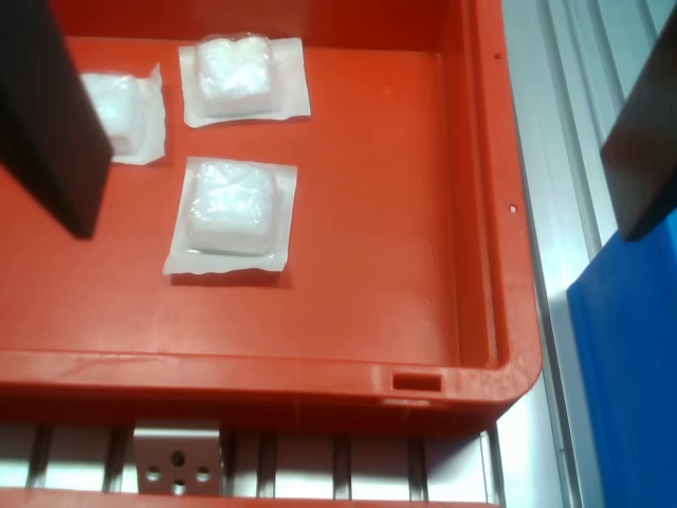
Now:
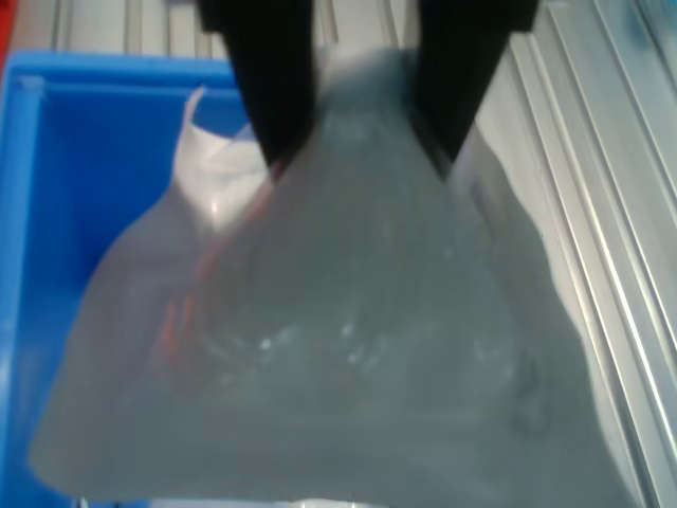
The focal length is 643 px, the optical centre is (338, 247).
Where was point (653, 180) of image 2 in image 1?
out of view
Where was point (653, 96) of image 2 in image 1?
out of view
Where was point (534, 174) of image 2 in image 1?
out of view
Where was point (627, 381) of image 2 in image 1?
out of view
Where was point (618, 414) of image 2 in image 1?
out of view
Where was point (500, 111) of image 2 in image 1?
out of view
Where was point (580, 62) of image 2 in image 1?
out of view
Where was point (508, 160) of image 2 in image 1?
out of view
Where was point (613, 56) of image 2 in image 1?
out of view
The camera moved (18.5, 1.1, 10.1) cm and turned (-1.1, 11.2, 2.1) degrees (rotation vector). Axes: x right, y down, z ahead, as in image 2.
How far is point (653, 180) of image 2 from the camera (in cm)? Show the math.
In image 1: out of view, so can't triangulate
Estimated depth ≈ 40.7 cm
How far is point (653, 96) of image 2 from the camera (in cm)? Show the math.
In image 1: out of view, so can't triangulate
Estimated depth ≈ 44.1 cm
